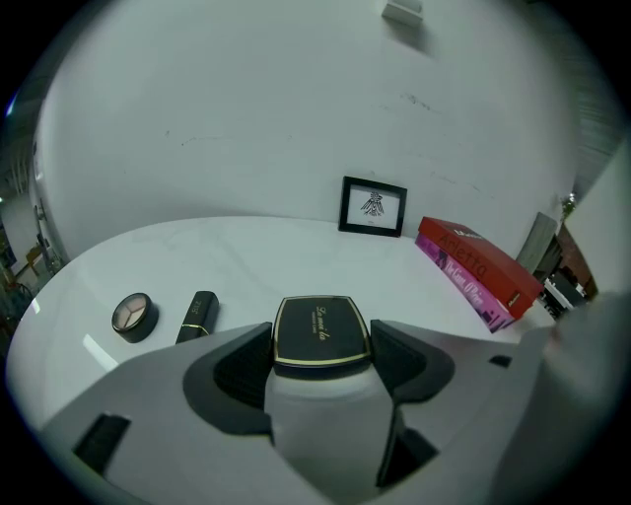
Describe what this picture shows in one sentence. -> A fisheye view from a gripper over a white table, with a black gold-trimmed case between its jaws, a round container and a small black tube to the left, and a framed picture and two stacked boxes, red over pink, toward the back right.
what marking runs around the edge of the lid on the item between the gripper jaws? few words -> a thin gold border
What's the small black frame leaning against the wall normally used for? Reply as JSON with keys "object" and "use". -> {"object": "picture frame", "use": "displaying a picture or print"}
Is the distance from the camera to the black lipstick near (198, 317) smaller than the distance from the camera to the point at (245, 121)? Return a boolean. -> True
